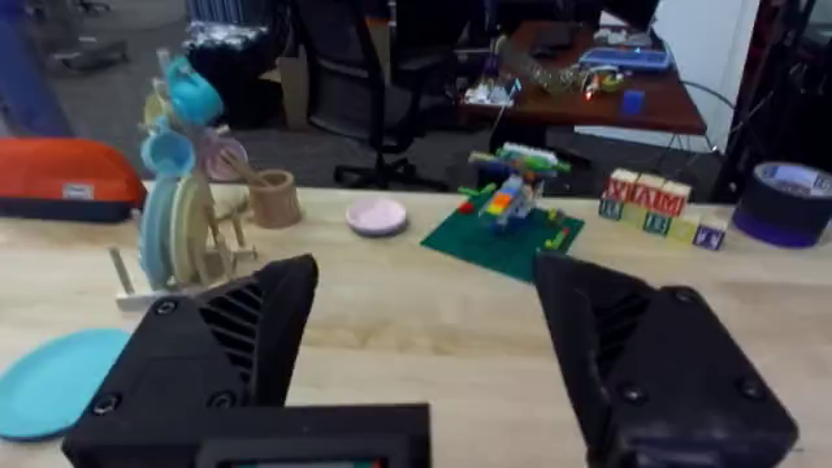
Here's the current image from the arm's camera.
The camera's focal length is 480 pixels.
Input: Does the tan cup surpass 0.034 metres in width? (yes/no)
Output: yes
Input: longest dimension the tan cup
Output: roughly 0.079 metres
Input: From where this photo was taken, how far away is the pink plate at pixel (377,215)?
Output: roughly 0.635 metres
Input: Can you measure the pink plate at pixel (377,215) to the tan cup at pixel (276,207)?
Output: roughly 0.130 metres
